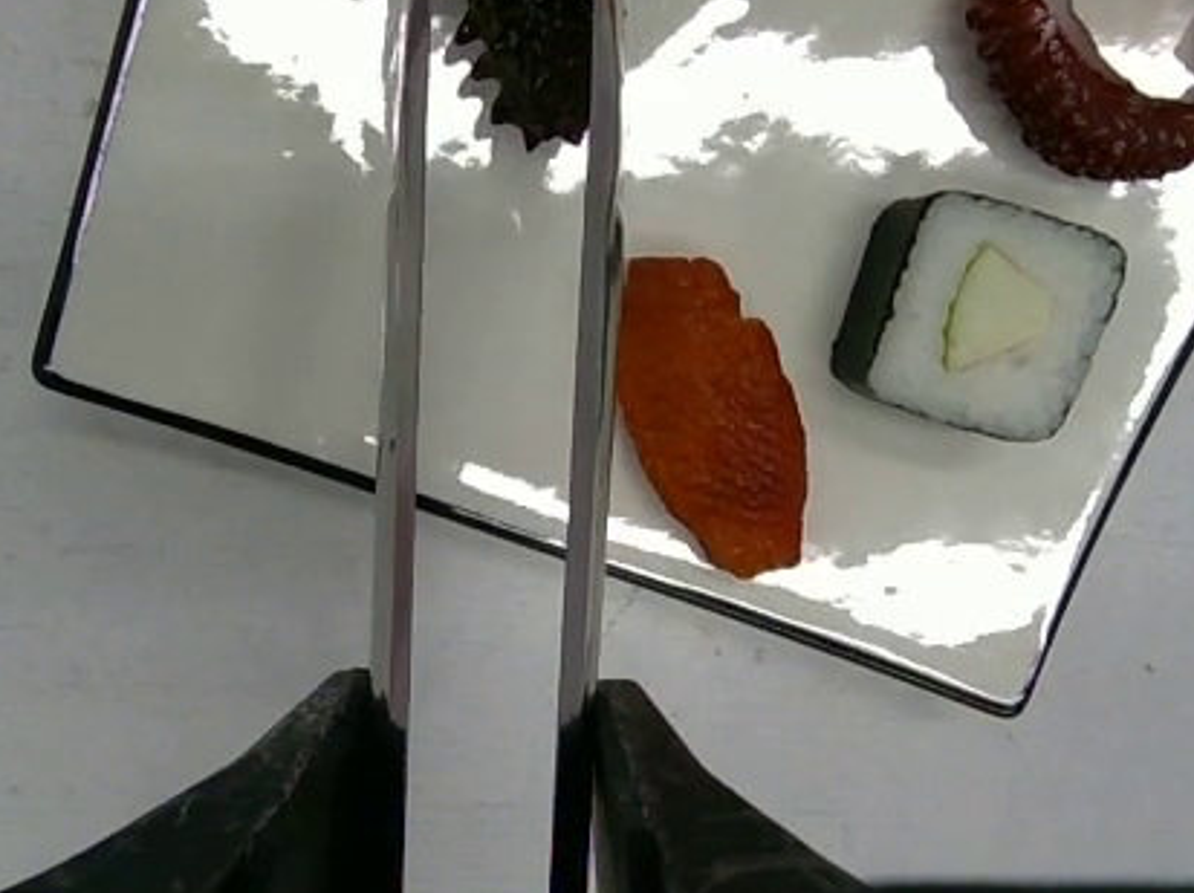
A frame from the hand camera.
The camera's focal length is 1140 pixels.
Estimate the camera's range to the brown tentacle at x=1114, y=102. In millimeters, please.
Depth: 206 mm.

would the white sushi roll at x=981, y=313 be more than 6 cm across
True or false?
False.

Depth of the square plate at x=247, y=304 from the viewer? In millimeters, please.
216 mm from the camera.

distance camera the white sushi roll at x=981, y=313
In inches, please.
About 8.2 in.

